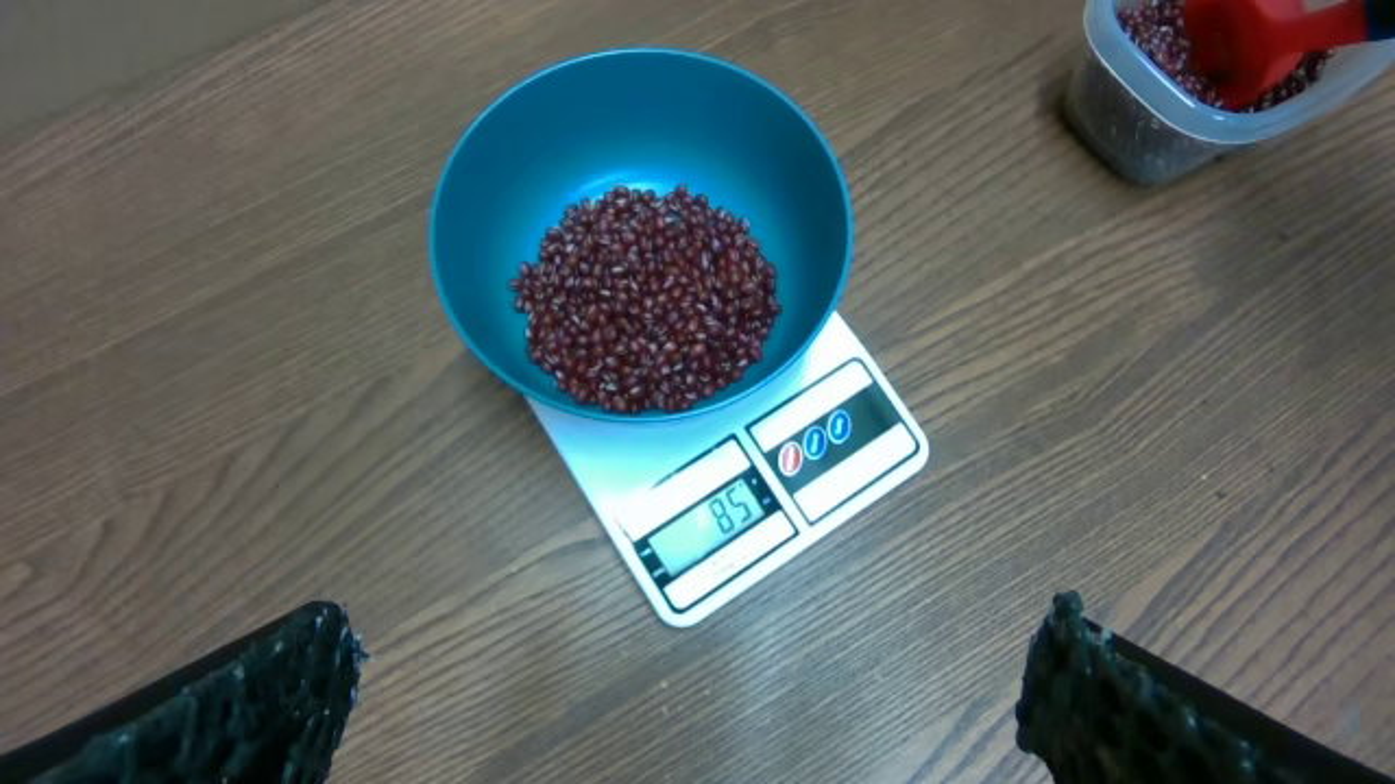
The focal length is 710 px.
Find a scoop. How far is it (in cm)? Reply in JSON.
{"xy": [1252, 35], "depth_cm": 35.2}
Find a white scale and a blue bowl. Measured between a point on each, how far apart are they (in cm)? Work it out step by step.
White scale: at (720, 488), depth ≈ 33.1 cm
Blue bowl: at (641, 118), depth ≈ 33.4 cm
Gap across the image ≈ 17.8 cm
Depth gap = 33.4 - 33.1 = 0.3 cm
Straight-line distance = √(gap across the image² + depth gap²) = √(17.8² + 0.3²) = 17.8 cm
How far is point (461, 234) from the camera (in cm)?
29.5
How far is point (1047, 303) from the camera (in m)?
0.38
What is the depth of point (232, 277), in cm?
38.5
